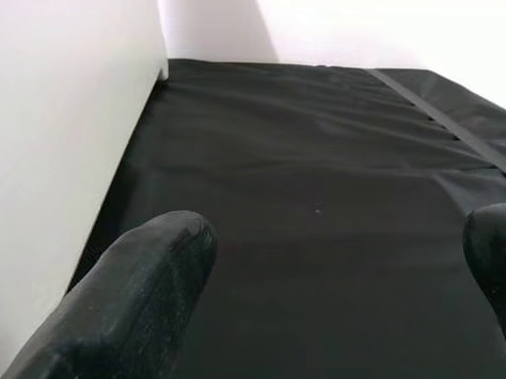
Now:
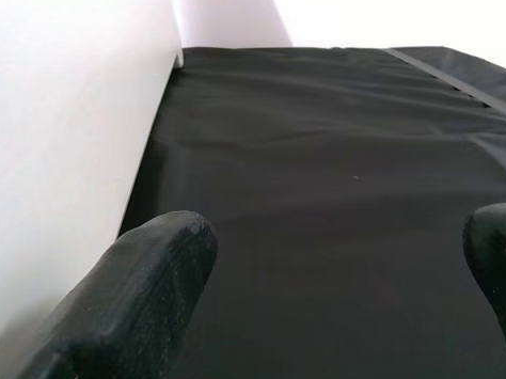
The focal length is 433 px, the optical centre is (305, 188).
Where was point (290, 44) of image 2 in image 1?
[276, 59]
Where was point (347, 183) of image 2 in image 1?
[310, 217]
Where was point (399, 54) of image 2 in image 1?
[382, 77]
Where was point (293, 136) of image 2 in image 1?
[265, 164]
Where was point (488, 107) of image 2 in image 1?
[457, 140]
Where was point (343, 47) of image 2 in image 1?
[328, 65]
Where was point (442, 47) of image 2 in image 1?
[426, 70]
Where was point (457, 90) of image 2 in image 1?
[431, 120]
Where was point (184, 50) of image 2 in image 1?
[169, 61]
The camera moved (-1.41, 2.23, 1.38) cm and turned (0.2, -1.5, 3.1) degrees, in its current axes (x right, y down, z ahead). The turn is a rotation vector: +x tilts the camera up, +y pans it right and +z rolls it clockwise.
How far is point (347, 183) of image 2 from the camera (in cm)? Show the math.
In image 1: (310, 217)
Lens distortion: small
With the camera's turn undone = (310, 217) rotated by (-0.2, 1.5, -3.1) degrees = (323, 218)
Disparity in y = 218 - 183 = 35 px
Pixels from centre = 218 - 188 = 30 px
Depth = (focal length * move down - pixels from centre * move ahead) / disparity = (433 * 2.23 - 30 * 1.38) / 35 = (965.59 - 41.4) / 35 = 924.19 / 35 = 26.4 cm
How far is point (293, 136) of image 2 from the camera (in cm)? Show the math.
In image 1: (265, 164)
Lens distortion: small
With the camera's turn undone = (265, 164) rotated by (-0.2, 1.5, -3.1) degrees = (275, 167)
Disparity in y = 167 - 136 = 31 px
Pixels from centre = 167 - 188 = -21 px
Depth = (focal length * move down - pixels from centre * move ahead) / disparity = (433 * 2.23 - (-21) * 1.38) / 31 = (965.59 - (-28.98)) / 31 = 994.57 / 31 = 32.1 cm
